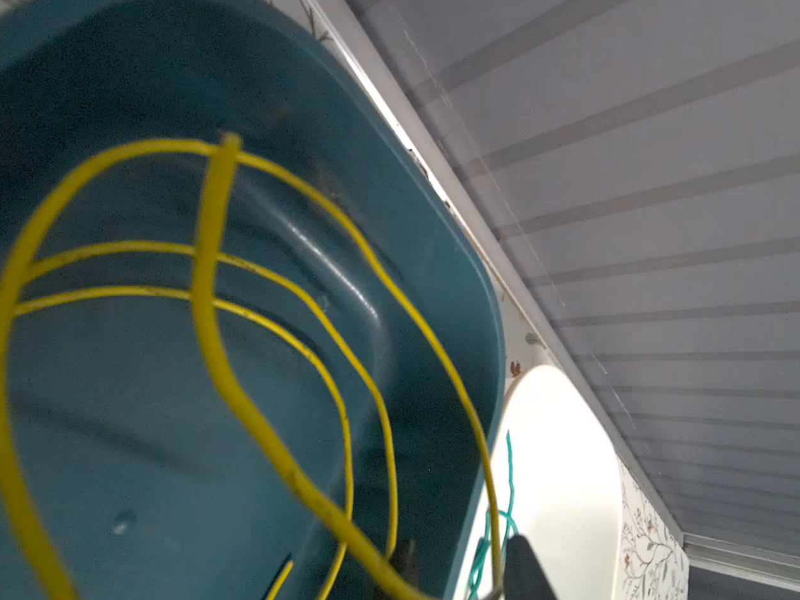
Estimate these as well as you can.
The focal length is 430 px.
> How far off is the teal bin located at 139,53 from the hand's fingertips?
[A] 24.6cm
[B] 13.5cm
B
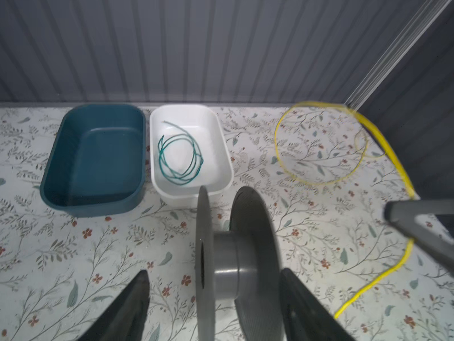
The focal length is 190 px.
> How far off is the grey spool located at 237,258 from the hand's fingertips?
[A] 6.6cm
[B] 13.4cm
B
